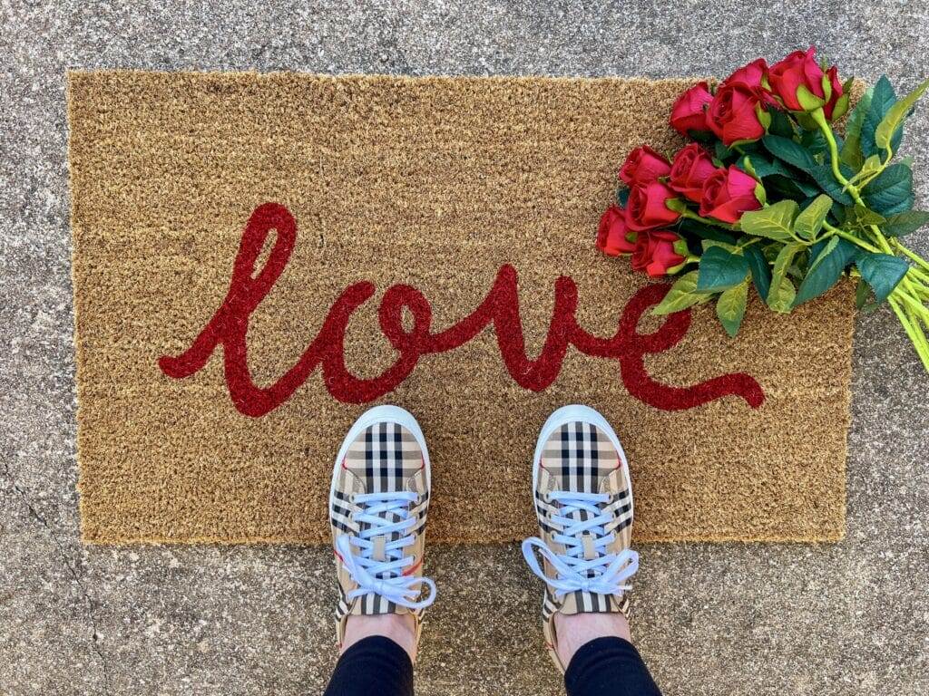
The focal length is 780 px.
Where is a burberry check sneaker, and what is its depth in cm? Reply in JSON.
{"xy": [580, 518], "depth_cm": 75.6}
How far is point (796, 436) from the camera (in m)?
0.765
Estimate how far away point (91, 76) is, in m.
0.744
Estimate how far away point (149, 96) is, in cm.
74.5
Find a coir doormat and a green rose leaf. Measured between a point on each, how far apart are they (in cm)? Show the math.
Coir doormat: pixel (409, 311), depth ≈ 75.5 cm
Green rose leaf: pixel (877, 115), depth ≈ 65.5 cm
Gap across the image ≈ 43.2 cm
Depth gap = 75.5 − 65.5 = 10.0 cm
Distance = √(gap across the image² + depth gap²) = √(43.2² + 10.0²) = 44.3 cm
